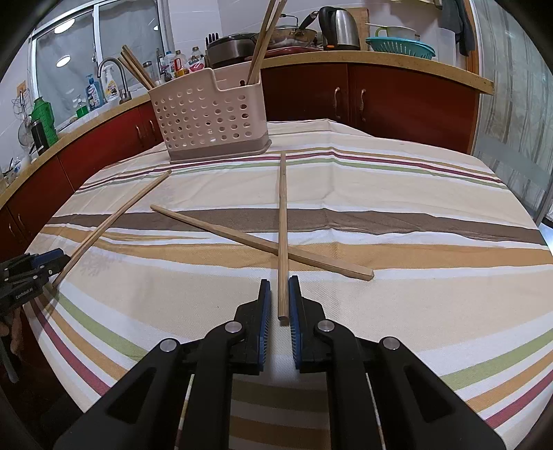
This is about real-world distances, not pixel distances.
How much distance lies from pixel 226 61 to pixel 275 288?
1194 millimetres

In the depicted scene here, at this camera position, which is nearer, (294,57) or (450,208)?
(450,208)

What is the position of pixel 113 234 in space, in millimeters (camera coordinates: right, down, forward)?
(-202, 1, 204)

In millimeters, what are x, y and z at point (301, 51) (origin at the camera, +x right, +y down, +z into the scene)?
(104, -779, 655)

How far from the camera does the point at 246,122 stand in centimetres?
26.9

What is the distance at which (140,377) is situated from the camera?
1.80 inches

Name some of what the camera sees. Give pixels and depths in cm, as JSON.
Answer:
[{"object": "single chopstick", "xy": [282, 225], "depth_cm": 16.6}]

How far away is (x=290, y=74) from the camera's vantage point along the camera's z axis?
569 millimetres

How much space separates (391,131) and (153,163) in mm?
610

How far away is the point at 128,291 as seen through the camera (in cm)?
14.0

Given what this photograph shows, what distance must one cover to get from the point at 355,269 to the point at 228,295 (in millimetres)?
84

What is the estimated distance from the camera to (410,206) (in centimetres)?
17.3

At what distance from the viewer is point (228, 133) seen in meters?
0.281

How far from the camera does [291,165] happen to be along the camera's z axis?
0.252m

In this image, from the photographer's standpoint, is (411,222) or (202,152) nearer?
(411,222)

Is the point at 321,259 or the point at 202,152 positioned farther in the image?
the point at 202,152

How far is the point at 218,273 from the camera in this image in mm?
146

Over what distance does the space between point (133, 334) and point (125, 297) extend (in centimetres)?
3.9
